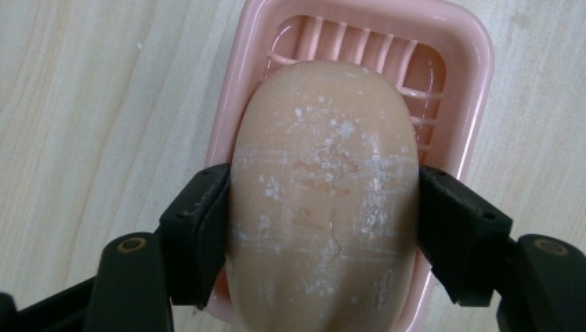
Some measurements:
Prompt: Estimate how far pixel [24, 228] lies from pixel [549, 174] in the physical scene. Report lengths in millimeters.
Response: 237mm.

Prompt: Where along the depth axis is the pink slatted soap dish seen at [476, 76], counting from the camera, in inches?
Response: 3.8in.

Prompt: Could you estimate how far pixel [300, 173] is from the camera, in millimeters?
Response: 74mm.

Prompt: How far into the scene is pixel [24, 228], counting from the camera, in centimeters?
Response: 13.6cm.

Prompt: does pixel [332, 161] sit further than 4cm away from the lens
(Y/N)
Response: Y.

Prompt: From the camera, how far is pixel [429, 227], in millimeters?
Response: 83mm.

